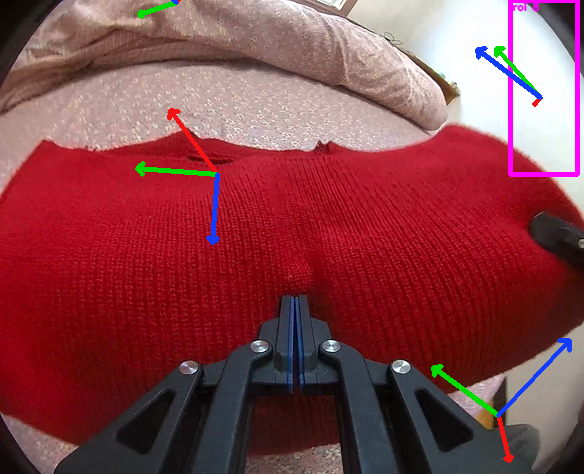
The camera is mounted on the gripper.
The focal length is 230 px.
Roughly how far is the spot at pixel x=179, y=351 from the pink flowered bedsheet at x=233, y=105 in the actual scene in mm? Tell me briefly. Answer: Roughly 301 millimeters.
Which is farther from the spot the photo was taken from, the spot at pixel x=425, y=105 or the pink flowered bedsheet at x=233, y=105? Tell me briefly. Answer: Probably the spot at pixel x=425, y=105.
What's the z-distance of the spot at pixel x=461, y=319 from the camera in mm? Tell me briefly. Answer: Roughly 83 millimeters from the viewpoint.
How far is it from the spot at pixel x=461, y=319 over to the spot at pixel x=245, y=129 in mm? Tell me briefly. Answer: Somewhere around 277 millimeters.
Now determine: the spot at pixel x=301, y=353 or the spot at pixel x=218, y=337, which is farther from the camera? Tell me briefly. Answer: I'd go with the spot at pixel x=218, y=337.
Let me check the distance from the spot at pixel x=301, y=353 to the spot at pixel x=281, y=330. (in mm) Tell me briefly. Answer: I get 13 millimeters.
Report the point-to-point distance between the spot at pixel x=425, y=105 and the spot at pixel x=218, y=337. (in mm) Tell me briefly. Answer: Approximately 829 millimeters.
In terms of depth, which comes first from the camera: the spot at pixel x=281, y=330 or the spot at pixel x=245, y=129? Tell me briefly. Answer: It looks like the spot at pixel x=281, y=330 is nearer.
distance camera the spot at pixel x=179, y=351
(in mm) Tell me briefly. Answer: 87 millimeters or so.
